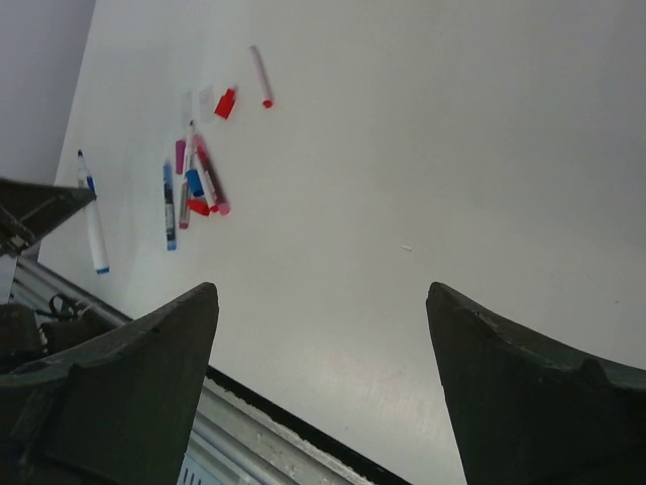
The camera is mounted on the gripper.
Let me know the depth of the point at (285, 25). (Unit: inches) 16.7 in
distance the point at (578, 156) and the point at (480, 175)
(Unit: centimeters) 6.4 cm
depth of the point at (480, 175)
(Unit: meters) 0.301 m
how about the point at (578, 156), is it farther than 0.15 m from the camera Yes
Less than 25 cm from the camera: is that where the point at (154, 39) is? No
